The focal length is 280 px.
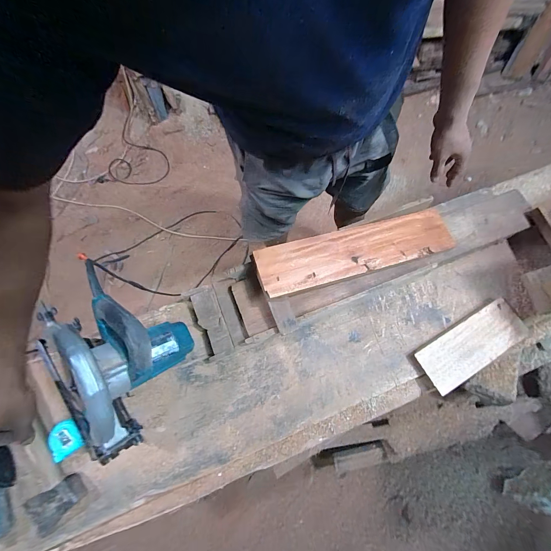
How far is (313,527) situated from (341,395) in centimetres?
113.4

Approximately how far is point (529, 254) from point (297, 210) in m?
0.617

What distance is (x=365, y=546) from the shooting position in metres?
1.231

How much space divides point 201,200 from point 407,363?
125.5cm

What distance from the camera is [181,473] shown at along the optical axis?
1.882 ft

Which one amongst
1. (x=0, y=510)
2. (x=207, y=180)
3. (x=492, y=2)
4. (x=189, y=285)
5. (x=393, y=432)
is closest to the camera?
(x=492, y=2)

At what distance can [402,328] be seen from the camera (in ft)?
2.165

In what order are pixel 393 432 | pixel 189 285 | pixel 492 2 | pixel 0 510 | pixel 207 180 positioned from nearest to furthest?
pixel 492 2 < pixel 0 510 < pixel 393 432 < pixel 189 285 < pixel 207 180

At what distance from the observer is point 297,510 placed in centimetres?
128.7

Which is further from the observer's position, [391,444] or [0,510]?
[391,444]

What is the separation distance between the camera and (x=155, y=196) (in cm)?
155.7

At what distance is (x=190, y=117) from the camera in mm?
1563

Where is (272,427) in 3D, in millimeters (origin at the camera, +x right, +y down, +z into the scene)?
(-6, 333, 595)

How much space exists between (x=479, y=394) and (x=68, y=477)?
3.467 feet

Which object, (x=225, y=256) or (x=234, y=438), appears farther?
(x=225, y=256)

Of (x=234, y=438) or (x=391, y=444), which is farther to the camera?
(x=391, y=444)

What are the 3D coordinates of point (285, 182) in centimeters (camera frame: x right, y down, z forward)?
(2.1, -19.4, 59.1)

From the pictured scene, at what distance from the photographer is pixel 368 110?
375mm

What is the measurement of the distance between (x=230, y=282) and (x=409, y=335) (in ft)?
1.465

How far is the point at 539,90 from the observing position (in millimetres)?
1647

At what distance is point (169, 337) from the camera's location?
563 millimetres

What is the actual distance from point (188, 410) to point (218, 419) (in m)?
0.067

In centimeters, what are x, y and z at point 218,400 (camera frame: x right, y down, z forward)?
(-12.6, 27.8, 61.1)
